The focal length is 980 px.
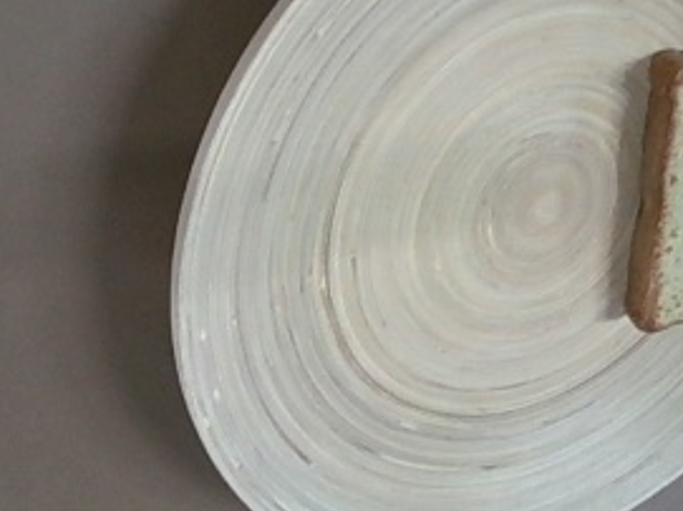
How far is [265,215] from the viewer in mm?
308

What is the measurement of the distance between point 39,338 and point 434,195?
0.478 feet

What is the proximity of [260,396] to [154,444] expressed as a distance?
62 mm

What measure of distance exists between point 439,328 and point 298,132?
0.12 metres

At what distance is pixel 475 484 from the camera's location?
0.41 meters

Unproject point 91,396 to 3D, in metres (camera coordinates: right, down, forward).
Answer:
(-0.089, 0.050, 0.353)

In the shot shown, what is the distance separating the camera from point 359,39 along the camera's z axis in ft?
0.96

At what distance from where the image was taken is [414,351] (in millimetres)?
380

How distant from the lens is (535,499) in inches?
16.77

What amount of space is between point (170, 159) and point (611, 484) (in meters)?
0.25

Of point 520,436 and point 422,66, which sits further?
point 520,436

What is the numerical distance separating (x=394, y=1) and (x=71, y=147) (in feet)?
0.36

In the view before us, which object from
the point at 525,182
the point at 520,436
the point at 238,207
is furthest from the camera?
the point at 520,436

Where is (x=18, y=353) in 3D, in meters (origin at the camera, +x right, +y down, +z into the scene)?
(-0.108, 0.033, 0.333)

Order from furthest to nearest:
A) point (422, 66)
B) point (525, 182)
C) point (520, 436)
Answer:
point (520, 436) → point (525, 182) → point (422, 66)

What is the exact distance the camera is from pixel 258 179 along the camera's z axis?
296mm

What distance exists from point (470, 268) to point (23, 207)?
165mm

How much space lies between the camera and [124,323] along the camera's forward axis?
1.130ft

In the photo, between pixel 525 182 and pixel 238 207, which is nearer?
pixel 238 207

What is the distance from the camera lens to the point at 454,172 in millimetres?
352

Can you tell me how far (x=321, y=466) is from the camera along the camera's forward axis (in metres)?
0.36

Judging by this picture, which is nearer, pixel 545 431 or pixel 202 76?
pixel 202 76

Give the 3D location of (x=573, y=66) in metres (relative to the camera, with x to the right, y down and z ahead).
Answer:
(0.084, -0.069, 0.349)
